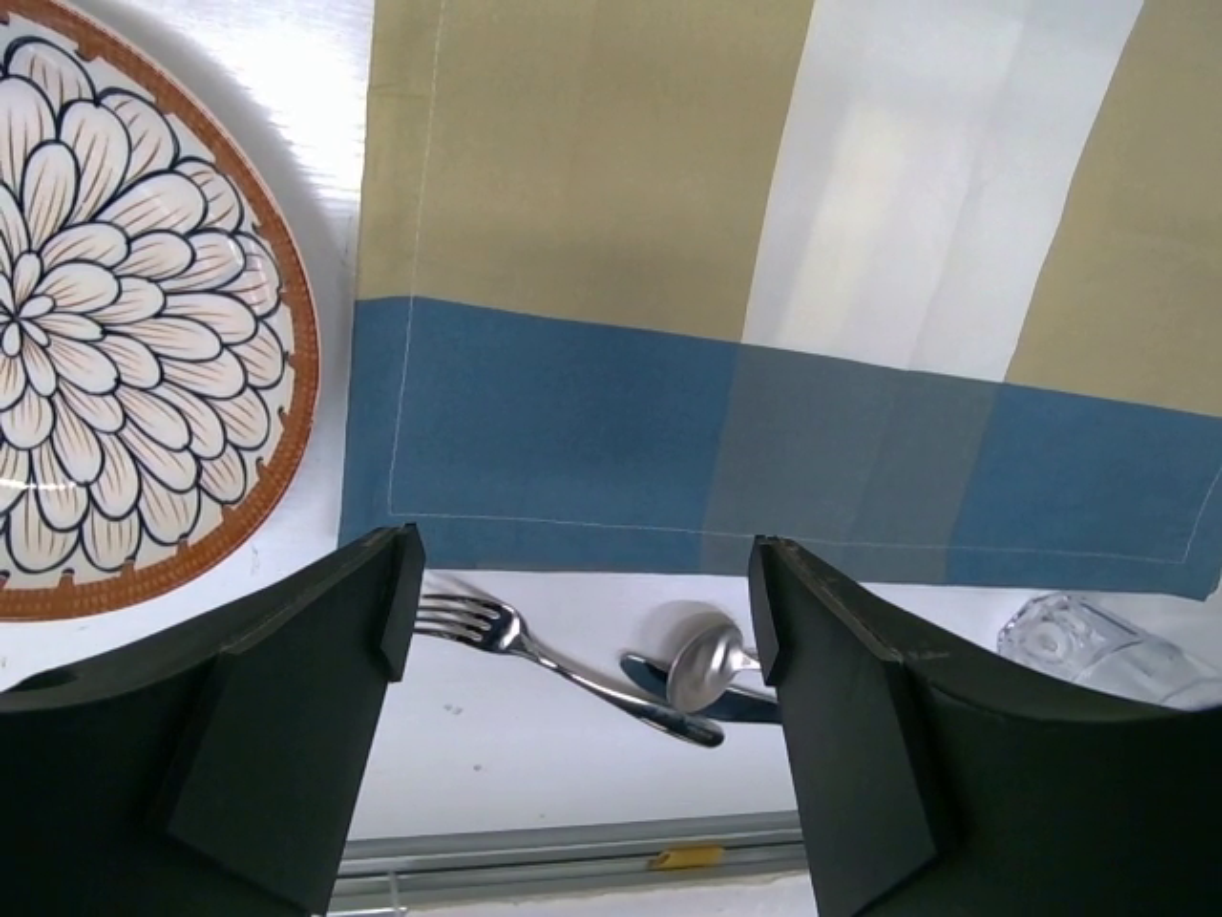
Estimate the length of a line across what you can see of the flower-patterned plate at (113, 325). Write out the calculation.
Real size ≈ 17.2 cm
Edges: (158, 69), (158, 593)
Size in pixels = 593 - 69 = 524 px
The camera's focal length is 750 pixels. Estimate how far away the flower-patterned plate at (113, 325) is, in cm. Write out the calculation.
Distance = focal length · real size / size in pixels = 750 · 17.2 / 524 = 24.6 cm
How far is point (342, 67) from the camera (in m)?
0.247
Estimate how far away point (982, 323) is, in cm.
33.7
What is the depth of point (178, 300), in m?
0.258
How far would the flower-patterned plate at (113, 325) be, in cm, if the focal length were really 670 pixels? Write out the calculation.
Distance = focal length · real size / size in pixels = 670 · 17.2 / 524 = 22.0 cm
